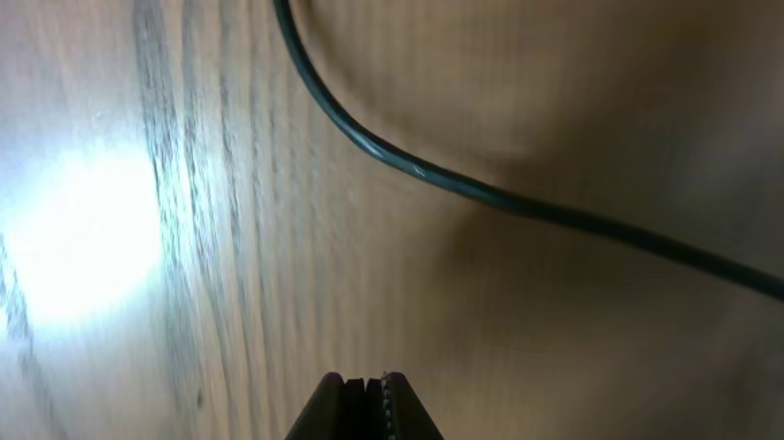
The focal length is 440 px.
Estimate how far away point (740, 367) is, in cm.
15.6
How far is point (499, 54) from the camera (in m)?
0.125
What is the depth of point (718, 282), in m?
0.147
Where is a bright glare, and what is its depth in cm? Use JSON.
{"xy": [84, 238], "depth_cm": 13.4}
